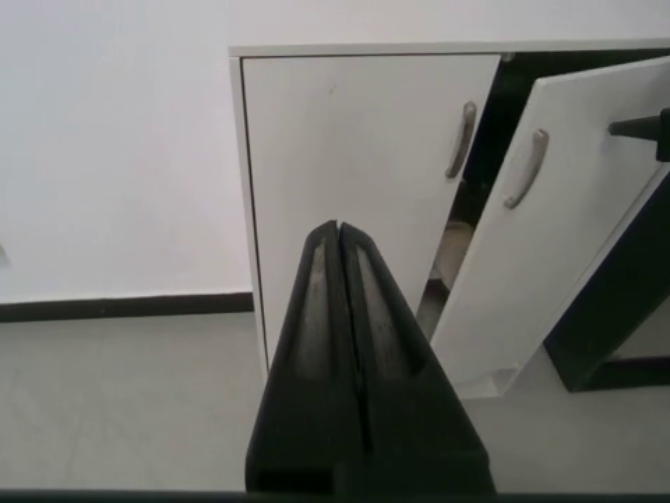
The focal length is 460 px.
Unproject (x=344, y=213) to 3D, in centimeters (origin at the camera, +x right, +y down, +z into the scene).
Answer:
(0.9, -4.8, 57.6)

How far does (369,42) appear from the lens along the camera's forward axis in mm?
426

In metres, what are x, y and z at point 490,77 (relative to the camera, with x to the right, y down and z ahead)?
(0.155, -0.174, 0.474)

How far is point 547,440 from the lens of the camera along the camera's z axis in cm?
102.9

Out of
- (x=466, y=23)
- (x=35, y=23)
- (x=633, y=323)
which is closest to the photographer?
(x=466, y=23)

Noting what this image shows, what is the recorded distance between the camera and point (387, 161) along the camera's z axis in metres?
0.53

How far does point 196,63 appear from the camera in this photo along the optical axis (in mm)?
709

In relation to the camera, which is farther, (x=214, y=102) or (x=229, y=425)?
(x=229, y=425)

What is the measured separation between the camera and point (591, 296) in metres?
0.98

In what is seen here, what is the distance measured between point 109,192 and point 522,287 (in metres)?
0.75

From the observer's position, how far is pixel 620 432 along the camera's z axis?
1059mm

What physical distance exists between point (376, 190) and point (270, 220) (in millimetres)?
134

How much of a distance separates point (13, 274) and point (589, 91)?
1.12 m

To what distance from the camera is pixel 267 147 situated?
48.5cm

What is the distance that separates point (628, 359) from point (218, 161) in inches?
39.86

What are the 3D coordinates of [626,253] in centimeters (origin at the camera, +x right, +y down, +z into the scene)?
(53.5, 0.4, 88.7)

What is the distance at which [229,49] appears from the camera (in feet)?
1.31

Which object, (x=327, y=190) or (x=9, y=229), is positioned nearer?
(x=327, y=190)

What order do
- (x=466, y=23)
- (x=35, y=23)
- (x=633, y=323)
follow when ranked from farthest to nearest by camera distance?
1. (x=633, y=323)
2. (x=35, y=23)
3. (x=466, y=23)

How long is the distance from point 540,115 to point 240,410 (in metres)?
0.83

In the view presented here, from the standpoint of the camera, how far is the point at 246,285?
108.5 centimetres

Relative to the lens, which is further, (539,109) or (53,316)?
(53,316)

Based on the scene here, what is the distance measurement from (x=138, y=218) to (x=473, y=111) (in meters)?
0.69
